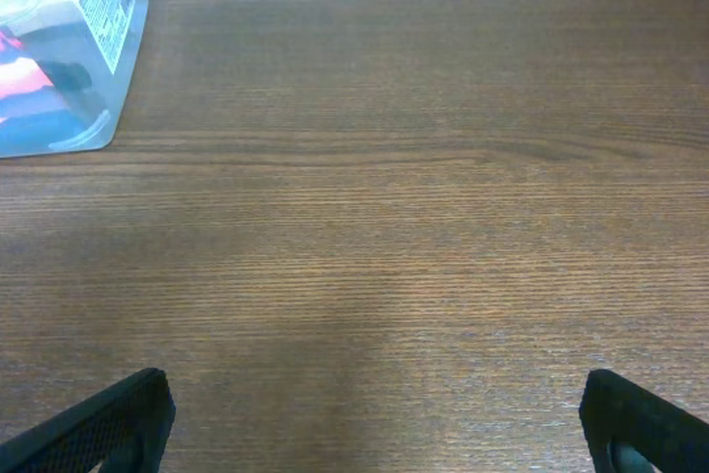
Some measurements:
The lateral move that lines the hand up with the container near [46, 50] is 17 centimeters left.
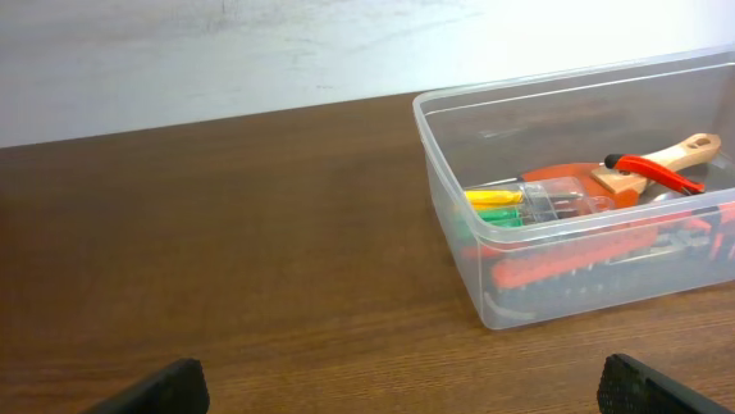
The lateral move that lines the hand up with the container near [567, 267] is 9 centimeters right.
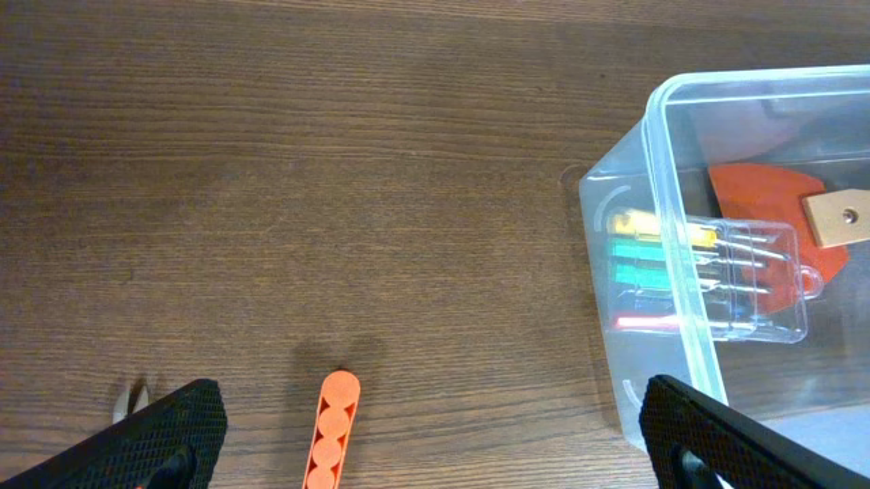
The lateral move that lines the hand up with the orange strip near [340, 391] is 5 centimeters left.
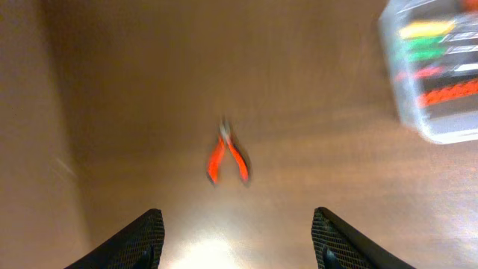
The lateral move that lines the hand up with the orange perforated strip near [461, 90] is 29 centimeters right.
